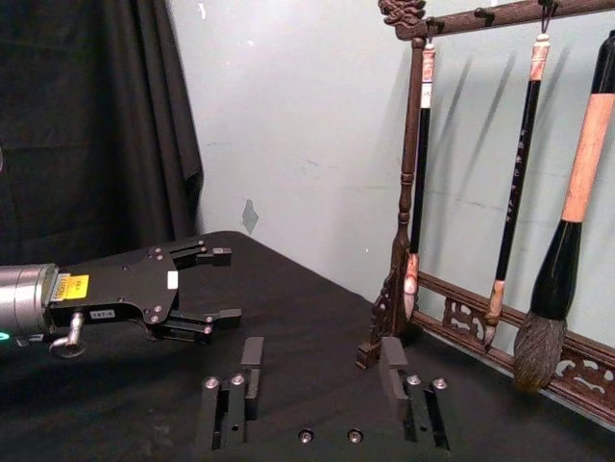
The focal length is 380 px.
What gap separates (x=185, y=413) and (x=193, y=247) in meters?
0.157

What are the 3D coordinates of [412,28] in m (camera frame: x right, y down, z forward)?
(0.093, -0.176, 0.326)

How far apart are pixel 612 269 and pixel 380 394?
23.0cm

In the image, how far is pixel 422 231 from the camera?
44.6 cm

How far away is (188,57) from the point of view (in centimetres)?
85.5

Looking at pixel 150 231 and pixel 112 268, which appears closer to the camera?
pixel 112 268

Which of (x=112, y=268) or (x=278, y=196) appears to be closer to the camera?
(x=112, y=268)

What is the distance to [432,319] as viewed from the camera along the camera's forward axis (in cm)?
38.7

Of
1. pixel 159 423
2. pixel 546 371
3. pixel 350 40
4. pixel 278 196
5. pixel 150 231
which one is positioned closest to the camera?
pixel 546 371

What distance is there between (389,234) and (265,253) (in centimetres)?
29.3

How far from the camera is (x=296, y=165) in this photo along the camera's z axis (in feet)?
2.046

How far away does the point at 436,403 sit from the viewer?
130mm

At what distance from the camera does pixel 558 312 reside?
0.265m

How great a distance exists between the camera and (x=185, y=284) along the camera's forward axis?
2.022 feet

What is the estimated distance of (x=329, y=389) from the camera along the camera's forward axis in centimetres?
38.5

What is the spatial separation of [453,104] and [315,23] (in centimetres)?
24.8

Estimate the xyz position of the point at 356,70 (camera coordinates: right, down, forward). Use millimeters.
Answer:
(64, -204, 479)

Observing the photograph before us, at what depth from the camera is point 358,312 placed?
515 millimetres

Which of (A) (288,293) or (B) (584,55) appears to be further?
(A) (288,293)

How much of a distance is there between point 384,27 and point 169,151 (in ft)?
2.052

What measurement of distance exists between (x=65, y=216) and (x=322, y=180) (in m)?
0.595

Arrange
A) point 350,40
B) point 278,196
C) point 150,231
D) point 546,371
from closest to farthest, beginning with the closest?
point 546,371 < point 350,40 < point 278,196 < point 150,231

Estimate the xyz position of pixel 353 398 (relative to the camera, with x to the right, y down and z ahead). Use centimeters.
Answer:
(4.7, 16.5, 37.1)
